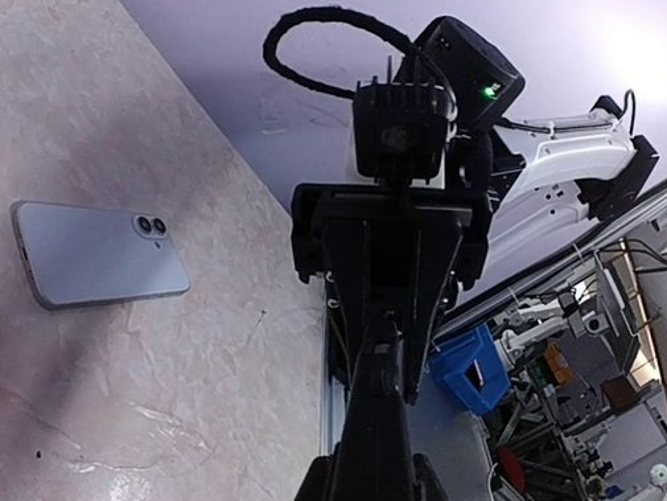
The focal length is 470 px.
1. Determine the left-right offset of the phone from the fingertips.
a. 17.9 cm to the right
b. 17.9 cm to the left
b. 17.9 cm to the left
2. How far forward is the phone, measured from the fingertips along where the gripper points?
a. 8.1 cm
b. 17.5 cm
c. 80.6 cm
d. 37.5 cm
b. 17.5 cm
